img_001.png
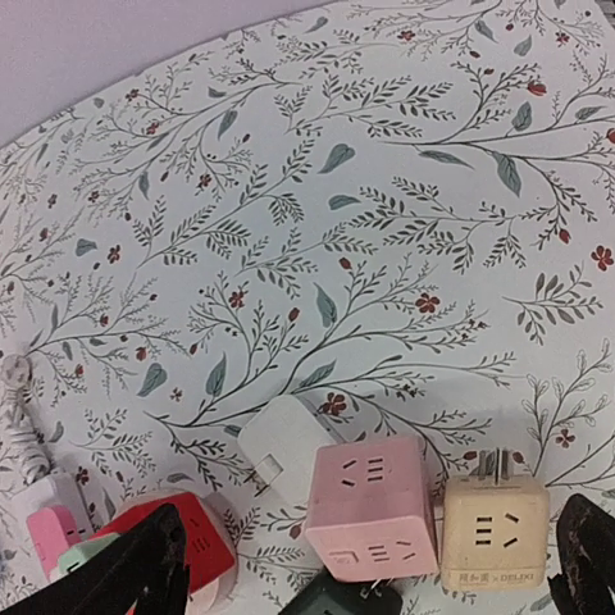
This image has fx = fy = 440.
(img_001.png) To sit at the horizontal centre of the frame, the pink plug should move right.
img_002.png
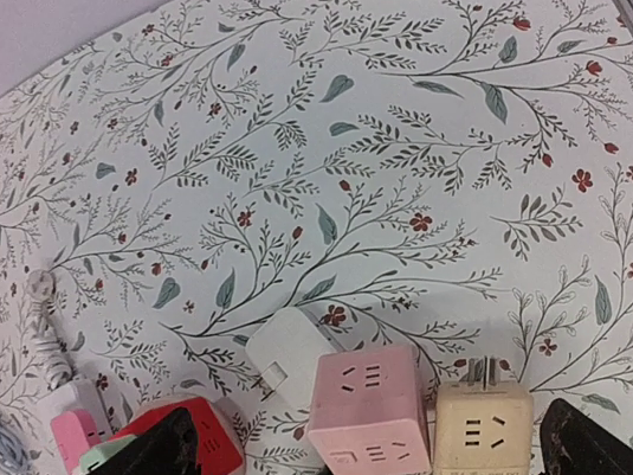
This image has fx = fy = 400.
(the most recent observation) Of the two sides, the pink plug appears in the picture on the left.
